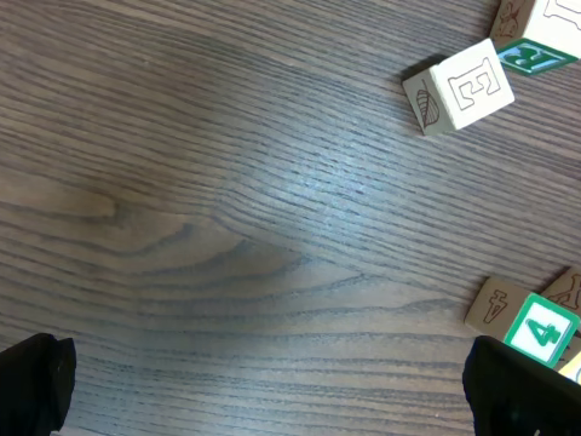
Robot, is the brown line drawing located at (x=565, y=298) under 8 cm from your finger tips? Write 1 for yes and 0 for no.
0

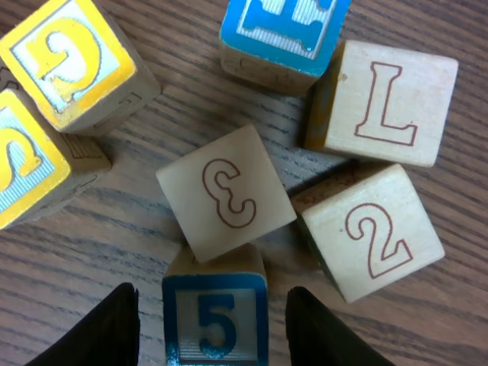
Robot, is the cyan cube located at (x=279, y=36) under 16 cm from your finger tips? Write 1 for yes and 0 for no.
1

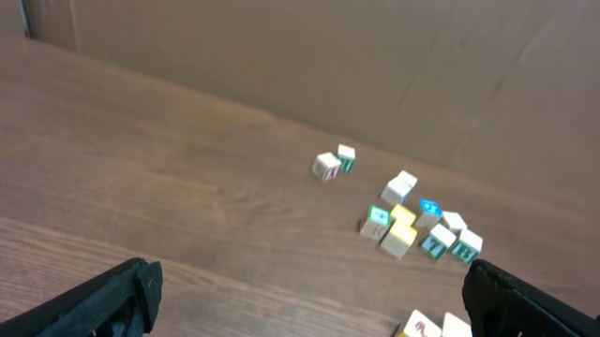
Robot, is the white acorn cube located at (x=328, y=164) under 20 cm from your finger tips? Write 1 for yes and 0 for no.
0

